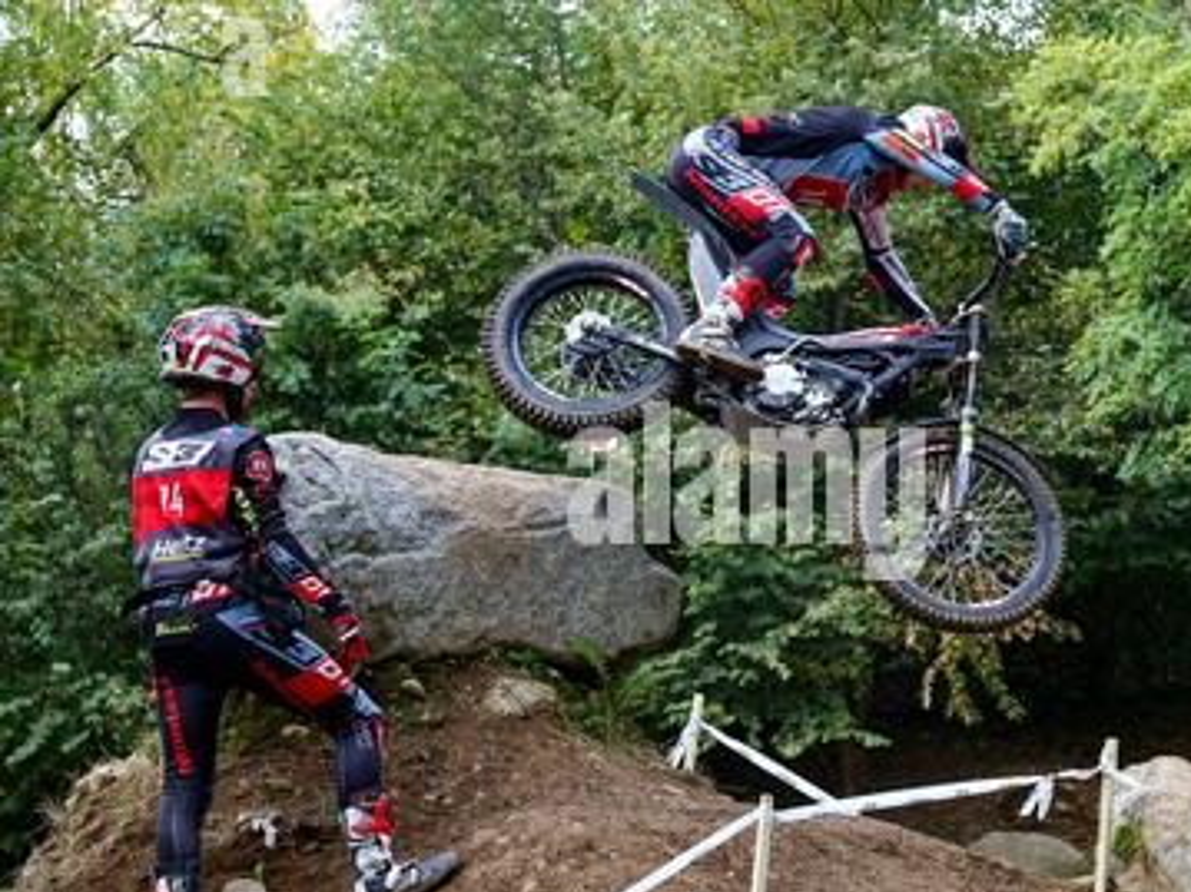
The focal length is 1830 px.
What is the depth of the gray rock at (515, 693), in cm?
855.5
